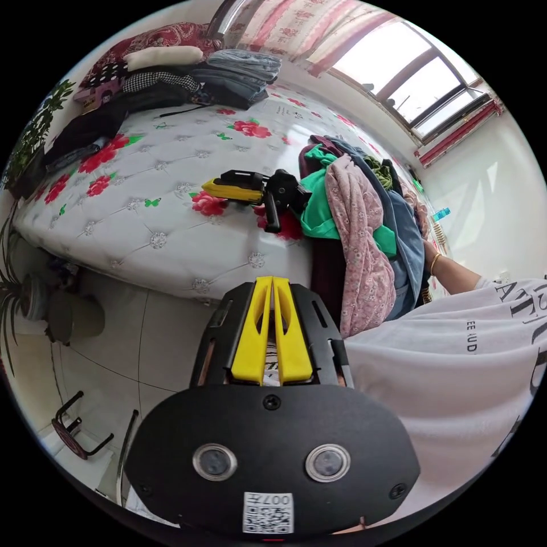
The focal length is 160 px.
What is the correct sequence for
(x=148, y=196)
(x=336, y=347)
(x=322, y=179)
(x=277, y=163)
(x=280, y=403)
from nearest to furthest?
(x=280, y=403)
(x=336, y=347)
(x=148, y=196)
(x=322, y=179)
(x=277, y=163)

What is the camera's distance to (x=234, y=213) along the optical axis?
1.073 feet

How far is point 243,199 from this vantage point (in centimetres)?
30.4

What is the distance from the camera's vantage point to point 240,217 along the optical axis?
1.081 feet

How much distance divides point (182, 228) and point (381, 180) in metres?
0.615

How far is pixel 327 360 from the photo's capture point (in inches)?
2.54

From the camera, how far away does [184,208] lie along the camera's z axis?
288 millimetres

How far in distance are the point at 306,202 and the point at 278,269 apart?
16.0 centimetres

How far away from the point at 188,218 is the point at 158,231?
2.60 inches

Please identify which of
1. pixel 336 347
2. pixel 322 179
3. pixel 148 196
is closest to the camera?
pixel 336 347

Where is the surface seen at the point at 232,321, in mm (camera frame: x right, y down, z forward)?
(-22, 23, 82)

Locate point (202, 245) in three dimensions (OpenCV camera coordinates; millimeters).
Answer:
(-136, -59, 282)

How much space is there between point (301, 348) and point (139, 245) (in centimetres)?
32.6

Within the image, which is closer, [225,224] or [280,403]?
[280,403]

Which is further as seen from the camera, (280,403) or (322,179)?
(322,179)

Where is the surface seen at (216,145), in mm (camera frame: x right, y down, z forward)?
(-174, -391, 363)

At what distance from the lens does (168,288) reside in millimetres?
268

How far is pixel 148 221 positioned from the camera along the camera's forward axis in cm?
25.1

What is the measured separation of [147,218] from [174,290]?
0.160 m

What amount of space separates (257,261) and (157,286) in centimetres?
20.4

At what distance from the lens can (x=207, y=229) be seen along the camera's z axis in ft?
0.965

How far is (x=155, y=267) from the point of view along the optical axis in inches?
9.64

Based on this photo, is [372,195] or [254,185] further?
[372,195]
